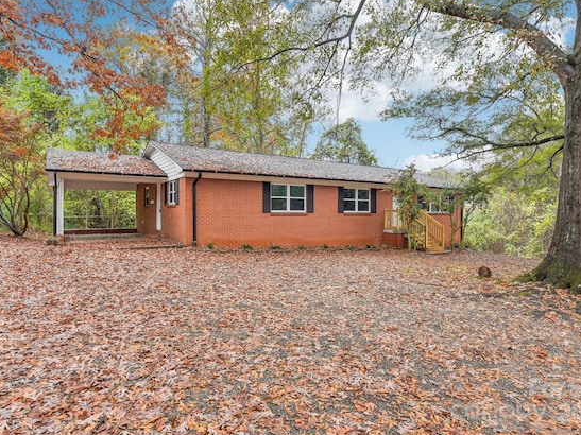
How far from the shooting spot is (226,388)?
305 cm

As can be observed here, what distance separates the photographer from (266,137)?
26.9m

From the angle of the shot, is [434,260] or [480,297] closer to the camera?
[480,297]

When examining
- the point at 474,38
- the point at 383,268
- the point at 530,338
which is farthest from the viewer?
the point at 383,268

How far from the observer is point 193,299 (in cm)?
570

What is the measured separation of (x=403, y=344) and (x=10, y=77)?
30309 mm

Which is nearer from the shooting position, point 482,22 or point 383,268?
point 482,22

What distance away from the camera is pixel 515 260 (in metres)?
13.7

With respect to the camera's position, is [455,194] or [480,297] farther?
[455,194]

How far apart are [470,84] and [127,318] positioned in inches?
360

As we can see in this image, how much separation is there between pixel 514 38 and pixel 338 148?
70.2 ft

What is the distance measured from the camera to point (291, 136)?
25.7 metres

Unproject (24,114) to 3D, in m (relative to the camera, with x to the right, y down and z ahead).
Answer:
(-10.58, -4.13, 13.91)

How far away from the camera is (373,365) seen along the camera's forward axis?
354cm

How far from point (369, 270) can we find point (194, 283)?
15.6ft

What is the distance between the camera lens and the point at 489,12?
670 cm

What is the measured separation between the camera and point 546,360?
12.3ft

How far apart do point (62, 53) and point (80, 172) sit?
408 centimetres

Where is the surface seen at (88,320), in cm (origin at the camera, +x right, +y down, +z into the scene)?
(-267, 137, 464)

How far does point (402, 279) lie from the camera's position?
802 centimetres

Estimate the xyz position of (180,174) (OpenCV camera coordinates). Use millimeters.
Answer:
(-3793, -1483, 11898)

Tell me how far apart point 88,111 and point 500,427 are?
26.0m

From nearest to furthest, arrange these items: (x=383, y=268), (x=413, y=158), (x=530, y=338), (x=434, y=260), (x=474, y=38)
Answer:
(x=530, y=338) → (x=474, y=38) → (x=383, y=268) → (x=434, y=260) → (x=413, y=158)
